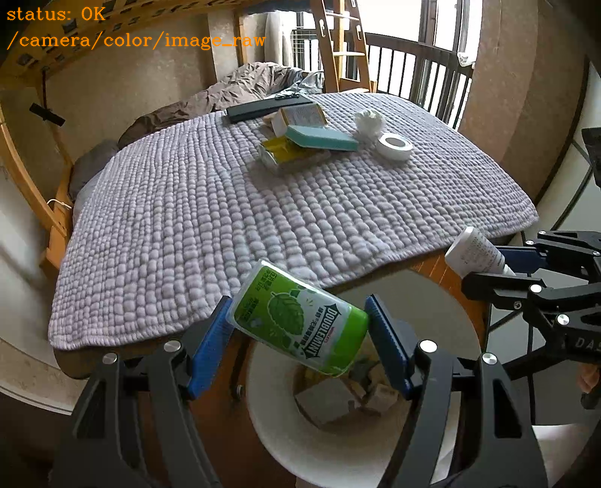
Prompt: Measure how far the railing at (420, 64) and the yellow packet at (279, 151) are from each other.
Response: Roughly 207.7 cm.

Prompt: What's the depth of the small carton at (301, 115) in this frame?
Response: Roughly 26.5 cm.

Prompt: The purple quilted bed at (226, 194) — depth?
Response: Roughly 23.3 cm.

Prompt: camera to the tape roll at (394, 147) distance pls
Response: Roughly 25.9 cm.

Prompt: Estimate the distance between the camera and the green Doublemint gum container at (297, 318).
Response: Roughly 9.3 cm.

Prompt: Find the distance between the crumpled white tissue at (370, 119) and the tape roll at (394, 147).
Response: Roughly 5.5 cm.

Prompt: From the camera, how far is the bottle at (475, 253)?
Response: Roughly 10.9 cm.

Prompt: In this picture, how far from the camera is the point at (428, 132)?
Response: Roughly 33.5 cm.

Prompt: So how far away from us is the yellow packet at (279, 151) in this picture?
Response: Roughly 25.0 cm.

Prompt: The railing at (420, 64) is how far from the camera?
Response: Roughly 130.9 cm.

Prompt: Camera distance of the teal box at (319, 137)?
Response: Roughly 23.8 cm.

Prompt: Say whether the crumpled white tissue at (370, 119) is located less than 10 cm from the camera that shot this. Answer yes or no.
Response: No.

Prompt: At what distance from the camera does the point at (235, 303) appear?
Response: Roughly 9.4 cm.

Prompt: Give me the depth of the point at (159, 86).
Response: Roughly 154.3 cm.

